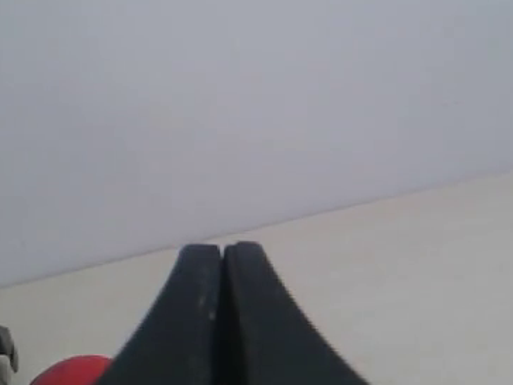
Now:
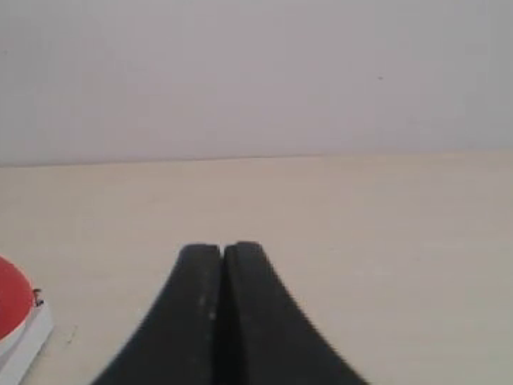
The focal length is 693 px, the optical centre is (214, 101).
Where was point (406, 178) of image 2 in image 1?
[504, 201]
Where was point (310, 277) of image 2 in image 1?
[423, 324]
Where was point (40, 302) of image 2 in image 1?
out of view
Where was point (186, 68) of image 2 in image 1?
[256, 134]
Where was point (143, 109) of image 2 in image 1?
[222, 183]
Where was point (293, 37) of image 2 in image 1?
[354, 82]
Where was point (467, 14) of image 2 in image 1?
out of view
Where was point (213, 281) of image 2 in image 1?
on the gripper
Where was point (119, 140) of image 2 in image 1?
[205, 218]
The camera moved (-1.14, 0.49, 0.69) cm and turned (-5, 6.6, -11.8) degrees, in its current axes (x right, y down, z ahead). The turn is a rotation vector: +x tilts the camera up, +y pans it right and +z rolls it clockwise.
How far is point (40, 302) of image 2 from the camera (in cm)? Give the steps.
In image 1: out of view, so can't triangulate
Estimated depth ≈ 44.8 cm
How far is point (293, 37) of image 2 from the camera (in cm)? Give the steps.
In image 1: (354, 82)
Lens distortion: small
Corrected for the turn = (354, 82) rotated by (5, -6.6, 11.8) degrees = (280, 43)
Parallax in x = 280 − 293 = -13 px
Pixels from centre = 280 − 214 = 66 px
Depth = (focal length × move right − pixels from centre × move ahead) ÷ parallax = (693 × (-1.14) − 66 × 0.69) ÷ (-13) = (-790.02 − 45.54) ÷ (-13) = -835.56 ÷ (-13) = 64.3 cm
